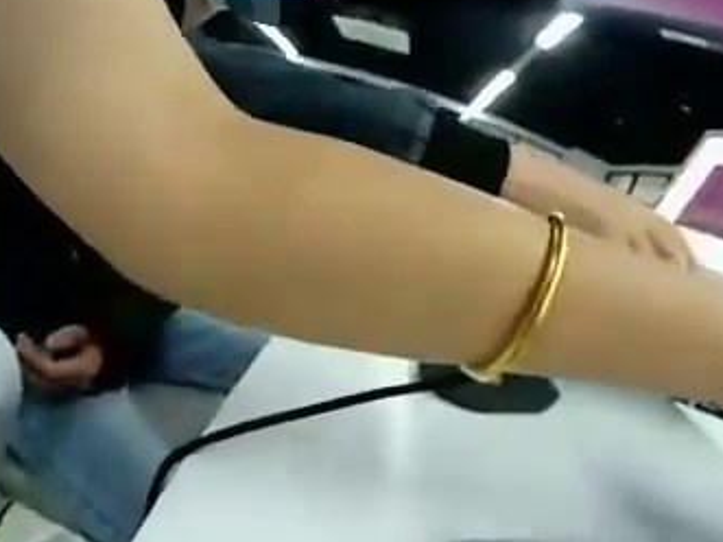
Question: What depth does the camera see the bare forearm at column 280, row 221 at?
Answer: Measured from the camera, the bare forearm at column 280, row 221 is 130 millimeters away.

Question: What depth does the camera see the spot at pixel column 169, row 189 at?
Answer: Measured from the camera, the spot at pixel column 169, row 189 is 128 millimeters away.

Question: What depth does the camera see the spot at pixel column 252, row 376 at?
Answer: Measured from the camera, the spot at pixel column 252, row 376 is 221 millimeters away.

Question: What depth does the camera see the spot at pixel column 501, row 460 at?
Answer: Measured from the camera, the spot at pixel column 501, row 460 is 207 millimeters away.

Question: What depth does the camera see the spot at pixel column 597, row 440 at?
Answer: Measured from the camera, the spot at pixel column 597, row 440 is 262 millimeters away.

